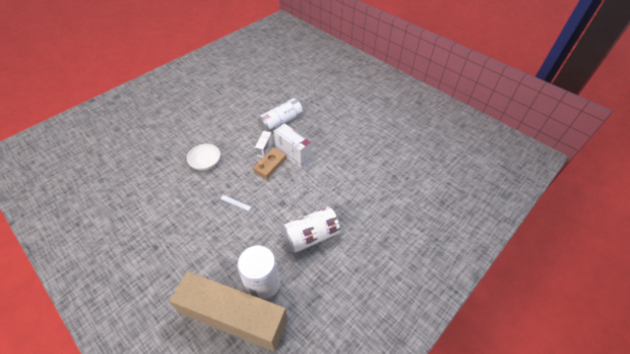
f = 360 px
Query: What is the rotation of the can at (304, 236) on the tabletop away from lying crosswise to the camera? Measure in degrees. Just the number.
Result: 26
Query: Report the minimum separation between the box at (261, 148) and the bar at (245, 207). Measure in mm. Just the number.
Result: 153
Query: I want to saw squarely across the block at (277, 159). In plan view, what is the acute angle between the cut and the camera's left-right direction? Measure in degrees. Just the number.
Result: 33
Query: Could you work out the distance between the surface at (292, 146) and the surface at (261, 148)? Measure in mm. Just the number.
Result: 95
